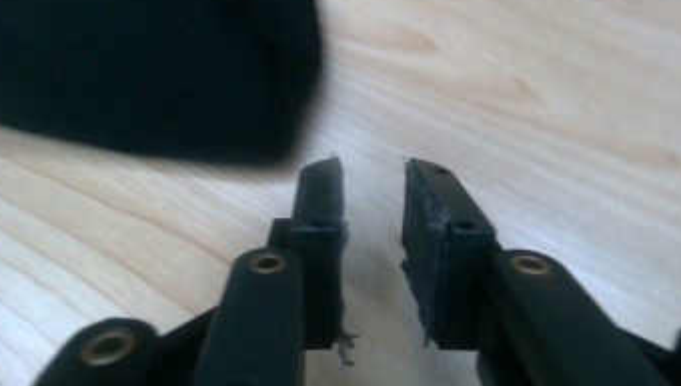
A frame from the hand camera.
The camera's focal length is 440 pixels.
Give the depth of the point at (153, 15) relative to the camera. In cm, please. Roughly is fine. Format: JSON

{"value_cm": 14}

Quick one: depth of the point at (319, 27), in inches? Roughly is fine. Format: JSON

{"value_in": 6}

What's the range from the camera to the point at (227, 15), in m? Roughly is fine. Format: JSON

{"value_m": 0.14}

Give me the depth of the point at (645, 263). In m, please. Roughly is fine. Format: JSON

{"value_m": 0.12}

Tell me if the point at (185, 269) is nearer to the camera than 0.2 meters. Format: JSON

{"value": true}

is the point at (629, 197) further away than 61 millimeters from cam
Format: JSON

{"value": true}

